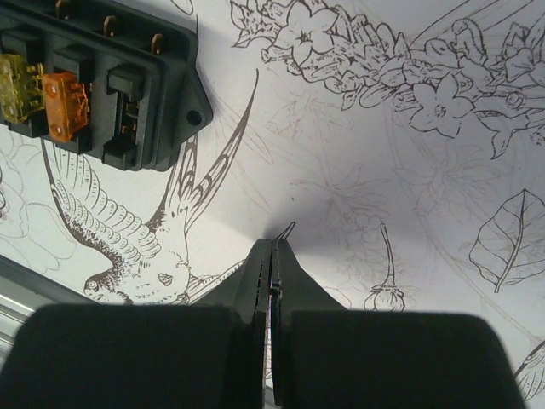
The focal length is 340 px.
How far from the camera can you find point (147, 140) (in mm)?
108

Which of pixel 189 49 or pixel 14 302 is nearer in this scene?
pixel 189 49

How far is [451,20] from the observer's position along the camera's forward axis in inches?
3.96

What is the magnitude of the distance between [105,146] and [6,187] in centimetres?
9.3

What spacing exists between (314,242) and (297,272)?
0.157ft

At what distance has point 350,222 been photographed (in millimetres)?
141

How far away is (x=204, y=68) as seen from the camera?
0.386 ft

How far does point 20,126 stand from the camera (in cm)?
10.1

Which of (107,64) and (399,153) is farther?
(399,153)

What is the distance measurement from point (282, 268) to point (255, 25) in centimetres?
7.9

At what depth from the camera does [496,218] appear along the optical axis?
130 millimetres

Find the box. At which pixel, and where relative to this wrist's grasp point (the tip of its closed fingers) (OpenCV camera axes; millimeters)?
(102, 85), offset (-45, -53, -52)

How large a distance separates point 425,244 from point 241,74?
0.329 feet

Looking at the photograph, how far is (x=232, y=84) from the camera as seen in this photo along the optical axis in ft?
0.39

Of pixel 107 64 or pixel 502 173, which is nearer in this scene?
pixel 107 64

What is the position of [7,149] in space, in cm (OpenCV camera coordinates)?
(-11.9, -2.5, 14.7)

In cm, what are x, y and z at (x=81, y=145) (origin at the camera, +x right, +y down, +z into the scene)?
(-6.0, -1.9, 10.2)

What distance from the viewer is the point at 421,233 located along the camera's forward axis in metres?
0.14
